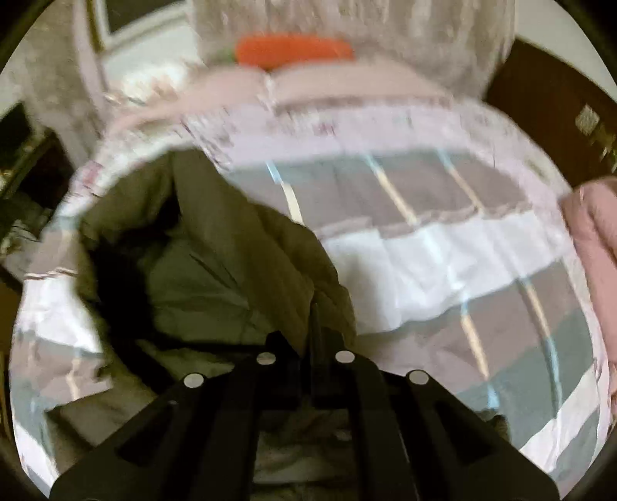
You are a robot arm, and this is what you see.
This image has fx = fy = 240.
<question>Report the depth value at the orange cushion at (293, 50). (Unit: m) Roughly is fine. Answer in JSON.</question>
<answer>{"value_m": 0.70}</answer>
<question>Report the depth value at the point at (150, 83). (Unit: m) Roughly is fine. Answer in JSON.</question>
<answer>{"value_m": 0.54}</answer>
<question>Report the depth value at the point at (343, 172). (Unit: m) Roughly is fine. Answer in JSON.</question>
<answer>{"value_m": 0.44}</answer>
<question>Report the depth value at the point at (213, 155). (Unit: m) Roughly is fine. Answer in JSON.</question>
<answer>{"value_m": 0.48}</answer>
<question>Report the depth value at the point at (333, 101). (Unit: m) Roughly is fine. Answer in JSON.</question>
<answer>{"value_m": 0.64}</answer>
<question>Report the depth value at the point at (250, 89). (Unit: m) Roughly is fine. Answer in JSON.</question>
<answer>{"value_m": 0.67}</answer>
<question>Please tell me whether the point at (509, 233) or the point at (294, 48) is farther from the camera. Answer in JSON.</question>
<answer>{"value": "point at (294, 48)"}</answer>
